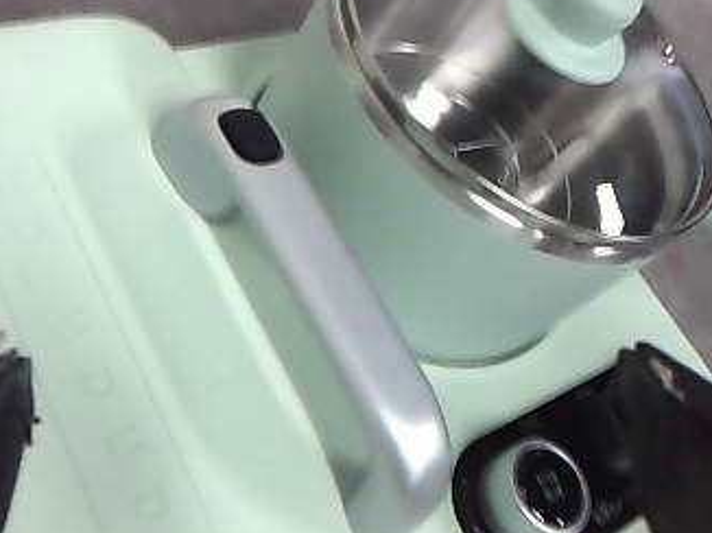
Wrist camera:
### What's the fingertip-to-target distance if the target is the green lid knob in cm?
22.9 centimetres.

